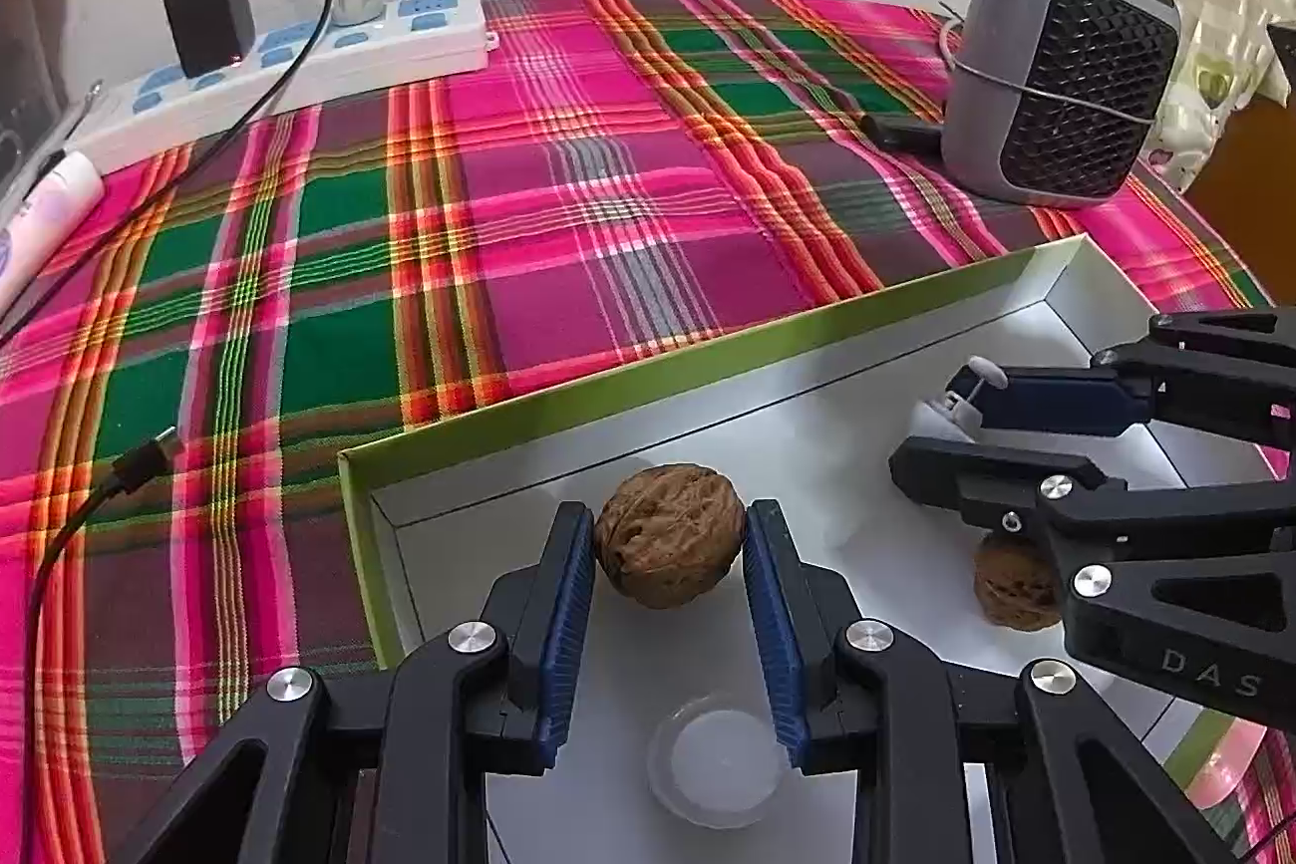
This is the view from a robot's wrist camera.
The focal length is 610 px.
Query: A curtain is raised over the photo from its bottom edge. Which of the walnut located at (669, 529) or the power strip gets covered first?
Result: the walnut
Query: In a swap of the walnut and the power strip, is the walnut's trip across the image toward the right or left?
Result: left
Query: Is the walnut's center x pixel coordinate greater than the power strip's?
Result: yes
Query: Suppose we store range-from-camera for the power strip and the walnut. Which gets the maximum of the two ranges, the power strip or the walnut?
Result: the power strip
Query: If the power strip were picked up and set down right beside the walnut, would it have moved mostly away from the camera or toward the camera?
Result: toward the camera
